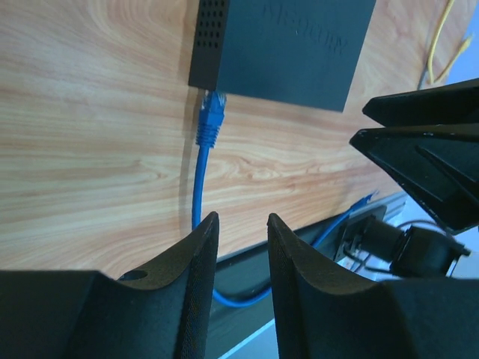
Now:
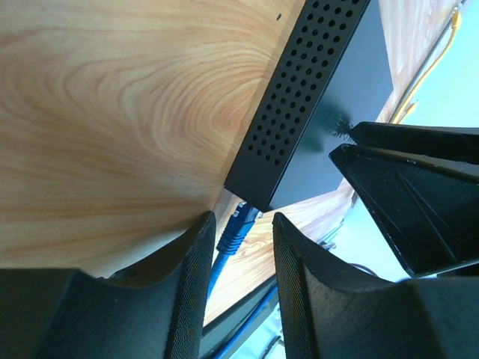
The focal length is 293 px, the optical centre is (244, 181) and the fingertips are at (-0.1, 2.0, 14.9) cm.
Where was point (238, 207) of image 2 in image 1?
[204, 102]
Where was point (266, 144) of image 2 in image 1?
[207, 34]
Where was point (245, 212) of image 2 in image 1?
[209, 102]
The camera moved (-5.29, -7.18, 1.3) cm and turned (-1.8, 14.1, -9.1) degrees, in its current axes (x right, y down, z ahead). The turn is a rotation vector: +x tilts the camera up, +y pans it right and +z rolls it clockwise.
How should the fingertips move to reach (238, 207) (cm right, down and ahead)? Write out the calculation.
Same point in image 1: (204, 102)
Lens distortion: small
Corrected for the turn = (204, 102) rotated by (1.8, -14.1, 9.1) degrees = (141, 75)
Shift in y = 75 − 207 = -132 px
Pixels from centre = 75 − 181 = -106 px
Depth = (focal length × move down − pixels from centre × move ahead) / shift = (293 × (-7.18) − (-106) × 1.3) / (-132) = (-2103.74 − (-137.8)) / (-132) = -1965.94 / (-132) = 14.9 cm
Right of the camera = (x − centre x) × depth / focal length = (238 − 244) × 14.9 / 293 = -0.3 cm
Down from the camera = (y − centre y) × depth / focal length = (207 − 181) × 14.9 / 293 = 1.3 cm
From the fingertips = (right, down, depth) − fingertips = (-0.3, 1.3, 14.9) − (-0.1, 2.0, 14.9) = (-0.2, -0.7, 0.0) cm
Between the fingers? yes
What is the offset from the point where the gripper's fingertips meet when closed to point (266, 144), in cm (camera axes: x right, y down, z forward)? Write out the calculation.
Same point in image 1: (207, 34)
Lens distortion: small
Corrected for the turn = (207, 34) rotated by (1.8, -14.1, 9.1) degrees = (156, 4)
Shift in y = 4 − 144 = -140 px
Pixels from centre = 4 − 181 = -177 px
Depth = (focal length × move down − pixels from centre × move ahead) / shift = (293 × (-7.18) − (-177) × 1.3) / (-140) = (-2103.74 − (-230.1)) / (-140) = -1873.64 / (-140) = 13.4 cm
Right of the camera = (x − centre x) × depth / focal length = (266 − 244) × 13.4 / 293 = 1.0 cm
Down from the camera = (y − centre y) × depth / focal length = (144 − 181) × 13.4 / 293 = -1.7 cm
From the fingertips = (right, down, depth) − fingertips = (1.0, -1.7, 13.4) − (-0.1, 2.0, 14.9) = (1.1, -3.7, -1.5) cm
Between the fingers? no
